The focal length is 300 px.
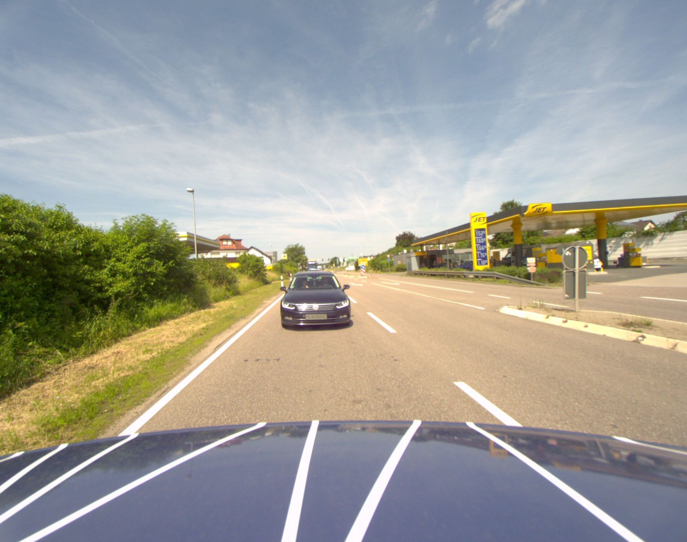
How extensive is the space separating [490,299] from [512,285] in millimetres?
7173

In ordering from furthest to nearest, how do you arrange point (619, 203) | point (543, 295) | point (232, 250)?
point (232, 250) → point (619, 203) → point (543, 295)

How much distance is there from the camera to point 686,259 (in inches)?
1531

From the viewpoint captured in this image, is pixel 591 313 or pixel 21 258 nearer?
pixel 21 258

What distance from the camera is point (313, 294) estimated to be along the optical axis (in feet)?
27.2

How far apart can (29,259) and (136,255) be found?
454 centimetres

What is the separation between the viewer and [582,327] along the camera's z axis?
702 cm

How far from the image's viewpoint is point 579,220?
108ft

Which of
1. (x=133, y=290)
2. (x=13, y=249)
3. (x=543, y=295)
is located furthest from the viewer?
(x=543, y=295)

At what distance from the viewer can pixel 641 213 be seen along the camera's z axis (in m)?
30.9

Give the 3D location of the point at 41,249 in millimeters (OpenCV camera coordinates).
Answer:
(-6452, -451, 5833)

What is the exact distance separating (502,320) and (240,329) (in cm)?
733

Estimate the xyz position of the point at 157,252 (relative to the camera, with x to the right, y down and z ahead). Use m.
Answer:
(-7.09, -0.68, 10.81)

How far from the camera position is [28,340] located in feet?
17.1

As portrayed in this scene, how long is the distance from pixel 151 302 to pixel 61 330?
408 centimetres

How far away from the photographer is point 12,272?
18.1ft

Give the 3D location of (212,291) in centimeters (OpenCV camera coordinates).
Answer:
(-689, 111, 1510)

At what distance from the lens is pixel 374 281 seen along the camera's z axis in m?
33.3

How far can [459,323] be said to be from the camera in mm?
8610

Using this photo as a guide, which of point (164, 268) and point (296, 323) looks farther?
point (164, 268)

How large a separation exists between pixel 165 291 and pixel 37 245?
211 inches

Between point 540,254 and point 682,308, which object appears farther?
point 540,254

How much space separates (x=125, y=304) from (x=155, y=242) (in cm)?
299
